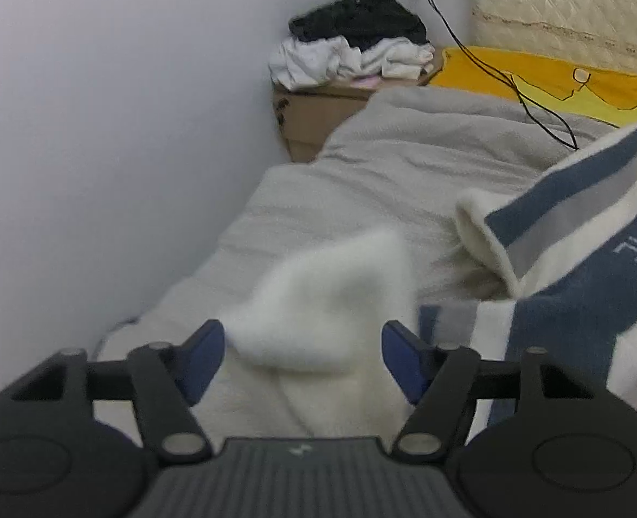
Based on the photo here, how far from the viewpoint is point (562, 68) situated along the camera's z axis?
0.73m

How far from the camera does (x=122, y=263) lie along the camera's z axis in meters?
0.81

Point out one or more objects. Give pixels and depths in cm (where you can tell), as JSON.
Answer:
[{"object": "sweater", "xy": [329, 309]}, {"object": "yellow cloth", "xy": [568, 84], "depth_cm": 68.9}, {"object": "grey bedspread", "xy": [378, 168], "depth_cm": 62.8}, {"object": "cardboard box", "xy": [313, 114], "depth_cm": 102.7}]

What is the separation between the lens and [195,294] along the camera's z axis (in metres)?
0.51

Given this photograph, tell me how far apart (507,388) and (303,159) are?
3.748ft

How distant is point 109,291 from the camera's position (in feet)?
2.63

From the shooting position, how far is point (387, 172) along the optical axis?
2.015 feet

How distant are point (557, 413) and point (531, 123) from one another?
26.15 inches

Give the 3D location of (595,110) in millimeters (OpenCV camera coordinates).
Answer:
(541, -277, 604)

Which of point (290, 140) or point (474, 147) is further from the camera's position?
point (290, 140)

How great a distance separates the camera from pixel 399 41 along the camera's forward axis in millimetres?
962

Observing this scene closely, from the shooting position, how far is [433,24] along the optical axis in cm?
104.6

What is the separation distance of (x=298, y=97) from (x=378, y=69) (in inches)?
9.08

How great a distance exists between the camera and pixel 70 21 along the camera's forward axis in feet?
1.75

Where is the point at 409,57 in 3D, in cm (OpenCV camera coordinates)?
(23.3, -50.4, 90.5)

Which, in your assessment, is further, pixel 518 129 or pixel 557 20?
pixel 557 20

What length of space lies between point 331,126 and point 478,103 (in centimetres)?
45.9

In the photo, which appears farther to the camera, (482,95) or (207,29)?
(207,29)
